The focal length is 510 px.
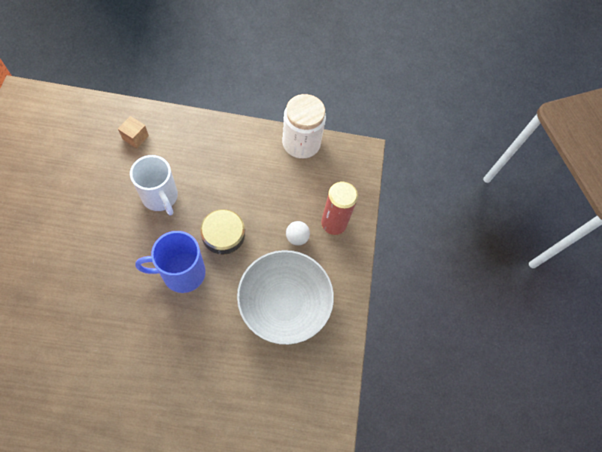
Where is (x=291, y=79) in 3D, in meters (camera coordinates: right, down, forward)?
(-0.040, -0.629, 2.174)

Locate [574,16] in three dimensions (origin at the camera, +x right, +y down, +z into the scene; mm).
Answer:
(1325, -1015, 2451)

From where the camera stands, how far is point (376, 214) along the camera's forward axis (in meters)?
1.049

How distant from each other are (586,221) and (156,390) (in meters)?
1.803

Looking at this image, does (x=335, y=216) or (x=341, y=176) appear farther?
(x=341, y=176)

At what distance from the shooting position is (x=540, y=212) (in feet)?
6.568

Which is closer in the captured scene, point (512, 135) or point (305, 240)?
point (305, 240)

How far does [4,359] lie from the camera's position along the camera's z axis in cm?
88.3

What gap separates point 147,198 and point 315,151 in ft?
1.180

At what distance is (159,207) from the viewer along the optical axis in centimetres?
100.3

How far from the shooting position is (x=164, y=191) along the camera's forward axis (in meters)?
0.959

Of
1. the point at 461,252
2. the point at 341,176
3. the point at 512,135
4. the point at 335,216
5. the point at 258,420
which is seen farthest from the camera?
the point at 512,135

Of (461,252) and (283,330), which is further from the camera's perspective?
(461,252)

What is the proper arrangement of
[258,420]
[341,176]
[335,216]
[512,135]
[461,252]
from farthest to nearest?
1. [512,135]
2. [461,252]
3. [341,176]
4. [335,216]
5. [258,420]

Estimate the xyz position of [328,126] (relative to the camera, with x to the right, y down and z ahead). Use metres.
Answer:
(0.114, -0.412, 2.092)

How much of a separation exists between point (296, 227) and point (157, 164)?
0.297 meters

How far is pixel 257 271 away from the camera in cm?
95.1

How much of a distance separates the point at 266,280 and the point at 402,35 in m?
1.756

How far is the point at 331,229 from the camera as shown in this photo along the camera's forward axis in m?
0.996

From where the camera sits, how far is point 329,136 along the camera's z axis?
3.663 feet

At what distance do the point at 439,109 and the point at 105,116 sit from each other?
149.9cm

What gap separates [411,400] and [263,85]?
137.1cm

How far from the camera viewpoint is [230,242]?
0.963m
